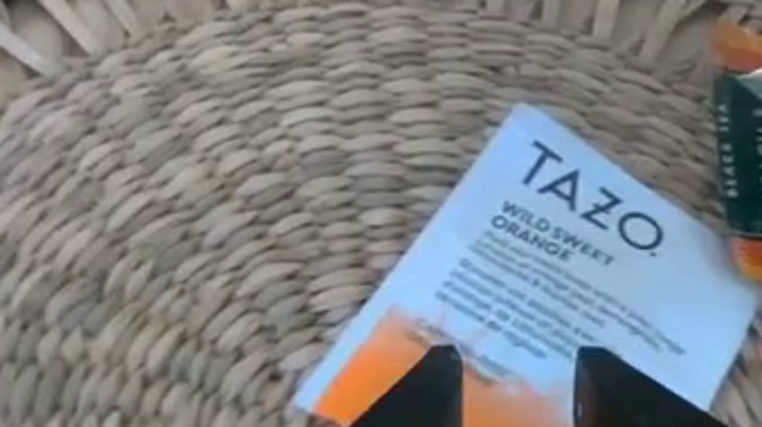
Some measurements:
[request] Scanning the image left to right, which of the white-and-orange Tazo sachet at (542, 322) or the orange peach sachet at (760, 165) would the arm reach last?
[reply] the orange peach sachet
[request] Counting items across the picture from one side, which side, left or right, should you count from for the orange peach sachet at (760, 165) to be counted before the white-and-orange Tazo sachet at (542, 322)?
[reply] right
